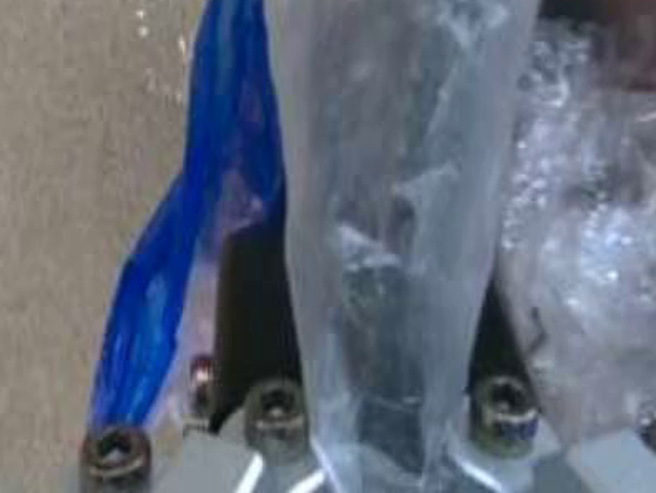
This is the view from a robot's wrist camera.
camera depth of the spot at pixel (125, 52) - 42.3cm
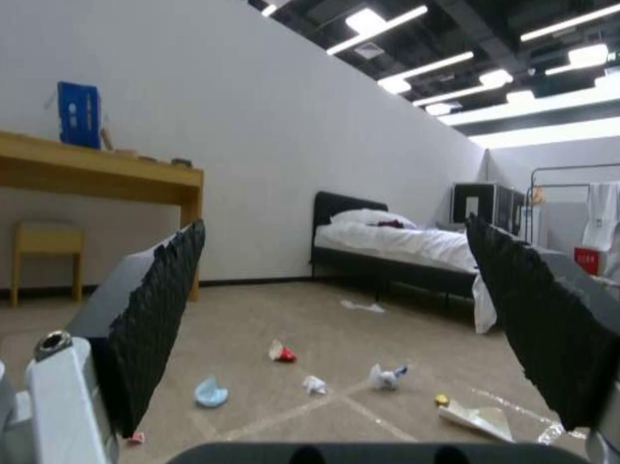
camera depth of the spot at pixel (251, 320) - 218.3cm
